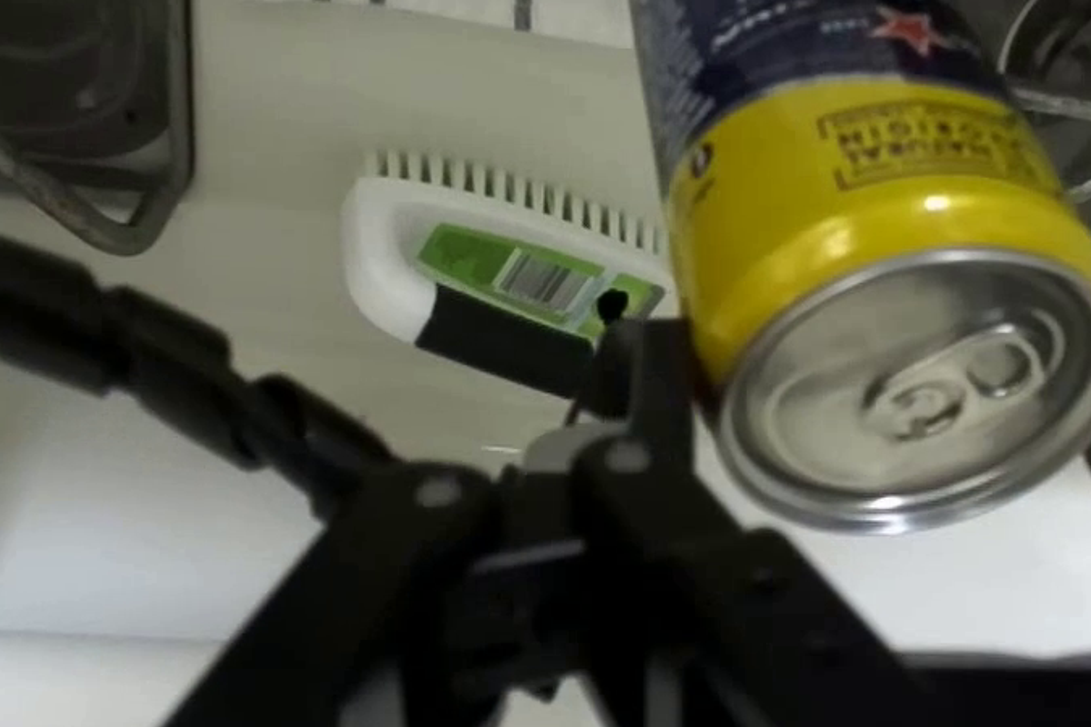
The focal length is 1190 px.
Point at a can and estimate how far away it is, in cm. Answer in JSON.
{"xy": [823, 26], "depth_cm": 15.8}
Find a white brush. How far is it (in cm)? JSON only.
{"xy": [518, 277], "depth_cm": 35.6}
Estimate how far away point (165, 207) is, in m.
0.35
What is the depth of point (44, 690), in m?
0.28
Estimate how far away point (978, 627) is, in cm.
45.5
